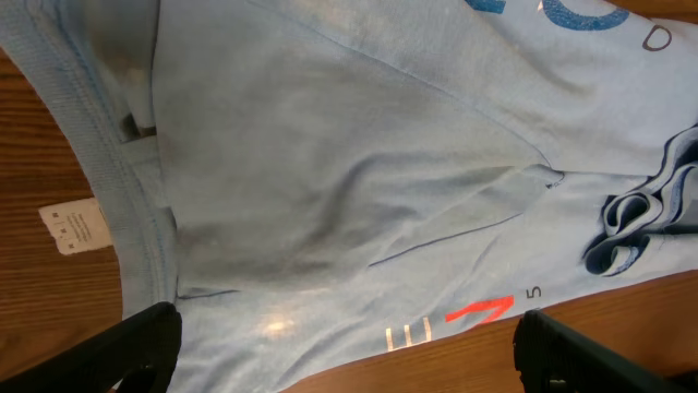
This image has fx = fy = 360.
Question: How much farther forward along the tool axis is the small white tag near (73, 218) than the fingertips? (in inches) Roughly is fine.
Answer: About 3 in.

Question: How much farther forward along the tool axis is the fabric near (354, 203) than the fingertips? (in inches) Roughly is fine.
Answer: About 4 in.

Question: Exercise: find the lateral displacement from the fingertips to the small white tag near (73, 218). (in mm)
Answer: Left 129 mm.

